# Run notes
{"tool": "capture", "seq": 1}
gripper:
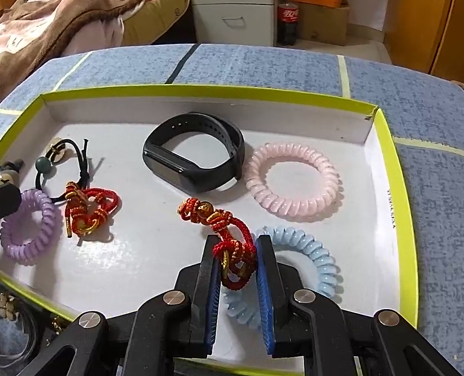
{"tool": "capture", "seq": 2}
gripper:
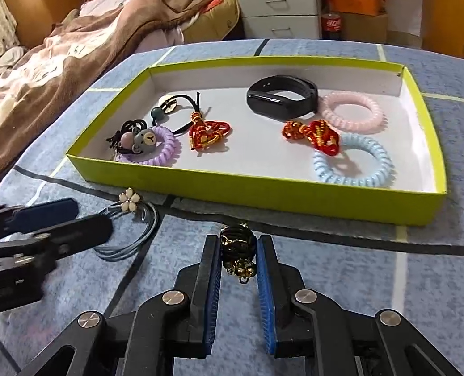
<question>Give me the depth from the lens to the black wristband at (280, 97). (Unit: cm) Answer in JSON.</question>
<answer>{"value_cm": 20.9}</answer>
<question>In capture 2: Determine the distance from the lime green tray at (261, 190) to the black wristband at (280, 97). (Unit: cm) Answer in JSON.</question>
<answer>{"value_cm": 9.4}</answer>
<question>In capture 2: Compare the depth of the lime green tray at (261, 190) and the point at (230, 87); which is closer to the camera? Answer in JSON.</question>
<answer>{"value": "lime green tray at (261, 190)"}</answer>
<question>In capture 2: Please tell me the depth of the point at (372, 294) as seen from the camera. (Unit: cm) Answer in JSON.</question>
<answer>{"value_cm": 12.1}</answer>
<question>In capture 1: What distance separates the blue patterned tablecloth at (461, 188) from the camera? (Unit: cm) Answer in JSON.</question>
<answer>{"value_cm": 14.3}</answer>
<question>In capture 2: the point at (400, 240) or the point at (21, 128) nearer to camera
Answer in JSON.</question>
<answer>{"value": "point at (400, 240)"}</answer>
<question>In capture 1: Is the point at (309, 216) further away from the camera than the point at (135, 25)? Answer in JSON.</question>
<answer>{"value": false}</answer>
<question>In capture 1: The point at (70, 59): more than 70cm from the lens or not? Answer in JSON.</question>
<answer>{"value": false}</answer>
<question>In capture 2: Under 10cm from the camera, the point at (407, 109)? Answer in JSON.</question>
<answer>{"value": false}</answer>
